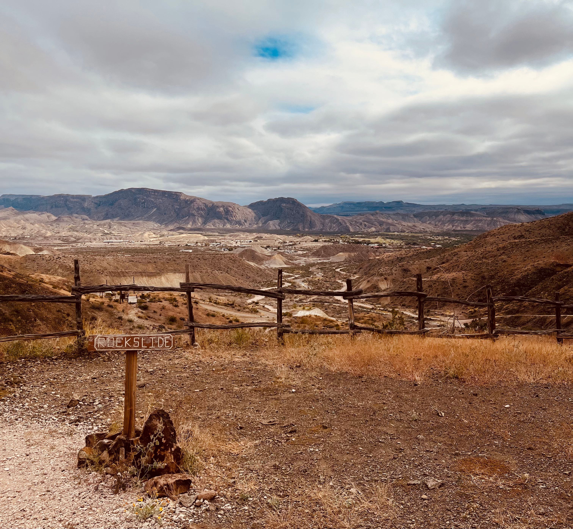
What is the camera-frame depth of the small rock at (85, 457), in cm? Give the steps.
Opposite edges: (84, 447), (84, 465)
Physical span across the view ~ 22.1 cm
Apparent span = 465 - 447 = 18 px
Focal length ~ 390 px
Distance from the camera = focal length * physical span / apparent span = 390 * 22.1 / 18 = 478.8 cm
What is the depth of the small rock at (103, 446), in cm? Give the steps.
Opposite edges: (96, 451), (112, 440)
Physical span across the view ~ 23.6 cm
Apparent span = sqrt((112 - 96)**2 + (451 - 440)**2) = 19 px
Distance from the camera = focal length * physical span / apparent span = 390 * 23.6 / 19 = 484.4 cm
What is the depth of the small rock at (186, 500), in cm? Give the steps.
Opposite edges: (177, 499), (196, 499)
Physical span across the view ~ 19.8 cm
Apparent span = 196 - 177 = 19 px
Distance from the camera = focal length * physical span / apparent span = 390 * 19.8 / 19 = 406.4 cm
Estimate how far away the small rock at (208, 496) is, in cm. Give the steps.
Opposite edges: (198, 493), (215, 496)
Physical span across the view ~ 18.4 cm
Apparent span = sqrt((215 - 198)**2 + (496 - 493)**2) = 17 px
Distance from the camera = focal length * physical span / apparent span = 390 * 18.4 / 17 = 422.1 cm
